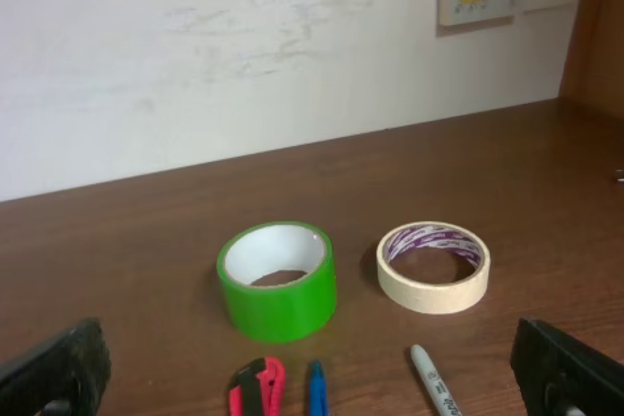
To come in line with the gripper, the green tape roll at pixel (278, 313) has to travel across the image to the right.
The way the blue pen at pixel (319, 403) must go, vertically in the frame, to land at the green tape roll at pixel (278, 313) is up.
